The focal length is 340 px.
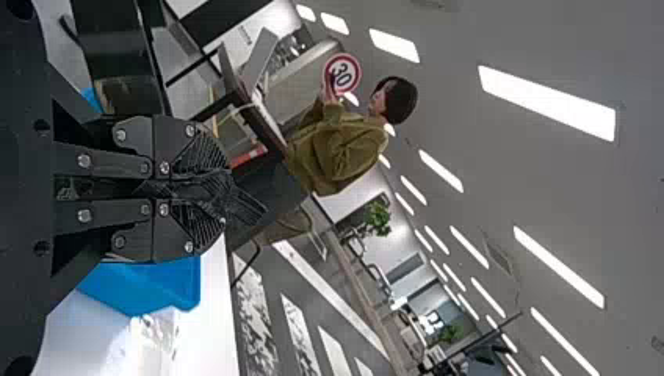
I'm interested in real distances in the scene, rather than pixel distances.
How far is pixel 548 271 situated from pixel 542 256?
0.49 meters

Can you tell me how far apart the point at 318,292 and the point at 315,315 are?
789 mm

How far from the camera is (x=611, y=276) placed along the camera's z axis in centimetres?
322.5

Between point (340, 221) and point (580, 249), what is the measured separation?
16.949 ft

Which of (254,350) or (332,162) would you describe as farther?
(254,350)

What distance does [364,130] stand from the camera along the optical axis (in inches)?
59.77

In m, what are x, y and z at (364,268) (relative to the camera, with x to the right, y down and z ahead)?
(0.616, 1.900, 7.859)

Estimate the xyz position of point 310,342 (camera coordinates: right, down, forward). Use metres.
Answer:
(-0.225, 1.323, 2.875)

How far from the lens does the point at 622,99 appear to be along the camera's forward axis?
2119 mm

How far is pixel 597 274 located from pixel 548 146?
152.2 centimetres

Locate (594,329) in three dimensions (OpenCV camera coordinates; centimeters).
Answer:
(315.5, 176.2, 414.0)

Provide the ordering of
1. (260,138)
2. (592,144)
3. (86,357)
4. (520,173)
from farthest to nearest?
(520,173) > (592,144) > (260,138) > (86,357)

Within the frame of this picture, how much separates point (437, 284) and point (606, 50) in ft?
21.95

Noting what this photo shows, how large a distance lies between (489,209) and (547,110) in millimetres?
2551

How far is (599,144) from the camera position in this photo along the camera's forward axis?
8.117 feet

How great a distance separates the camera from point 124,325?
1.311 feet

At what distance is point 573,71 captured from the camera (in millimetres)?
2340

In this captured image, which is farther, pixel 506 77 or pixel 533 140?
pixel 533 140

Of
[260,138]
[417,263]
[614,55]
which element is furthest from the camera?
[417,263]

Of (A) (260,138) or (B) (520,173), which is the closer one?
(A) (260,138)

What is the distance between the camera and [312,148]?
149.9 centimetres

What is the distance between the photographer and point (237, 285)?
249.9cm

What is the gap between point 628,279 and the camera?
3.01 meters
